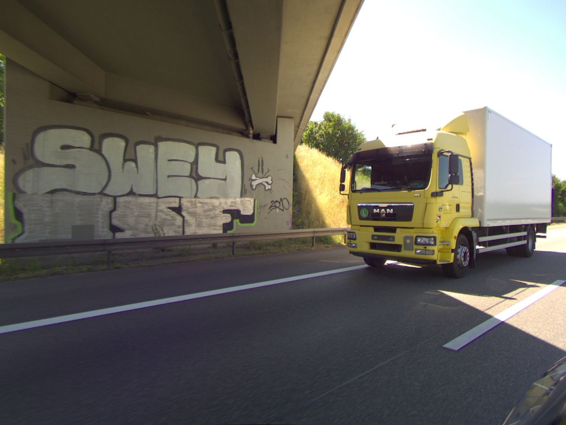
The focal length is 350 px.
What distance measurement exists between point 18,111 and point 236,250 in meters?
8.24

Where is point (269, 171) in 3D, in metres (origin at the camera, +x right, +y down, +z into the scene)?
(-0.66, -1.89, 16.78)

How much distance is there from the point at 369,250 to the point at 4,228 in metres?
10.3

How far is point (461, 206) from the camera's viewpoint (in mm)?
8065

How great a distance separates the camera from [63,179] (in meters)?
10.8

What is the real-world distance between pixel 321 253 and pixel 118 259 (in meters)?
6.70

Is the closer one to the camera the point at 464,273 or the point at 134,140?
the point at 464,273

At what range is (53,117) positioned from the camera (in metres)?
10.5

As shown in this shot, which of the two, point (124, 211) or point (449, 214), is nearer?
point (449, 214)

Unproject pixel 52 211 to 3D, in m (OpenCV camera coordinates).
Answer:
(-7.23, -0.02, 10.60)

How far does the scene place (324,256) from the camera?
11084 millimetres

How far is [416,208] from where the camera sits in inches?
305

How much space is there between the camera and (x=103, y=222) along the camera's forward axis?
1166cm

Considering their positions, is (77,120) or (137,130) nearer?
(77,120)

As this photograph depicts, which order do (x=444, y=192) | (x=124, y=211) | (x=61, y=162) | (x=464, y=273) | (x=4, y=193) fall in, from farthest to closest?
(x=124, y=211) → (x=61, y=162) → (x=4, y=193) → (x=464, y=273) → (x=444, y=192)

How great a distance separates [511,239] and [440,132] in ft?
17.6

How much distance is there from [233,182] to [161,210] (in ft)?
11.5

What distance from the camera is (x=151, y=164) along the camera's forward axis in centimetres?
1274

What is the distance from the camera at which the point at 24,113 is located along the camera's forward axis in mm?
10016

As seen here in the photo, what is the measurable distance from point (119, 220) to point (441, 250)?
1011 centimetres

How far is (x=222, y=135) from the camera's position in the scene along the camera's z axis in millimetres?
14881

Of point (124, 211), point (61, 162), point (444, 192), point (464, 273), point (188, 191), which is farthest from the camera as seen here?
point (188, 191)

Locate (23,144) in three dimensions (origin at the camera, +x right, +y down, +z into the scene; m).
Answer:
(-7.72, -1.94, 10.02)
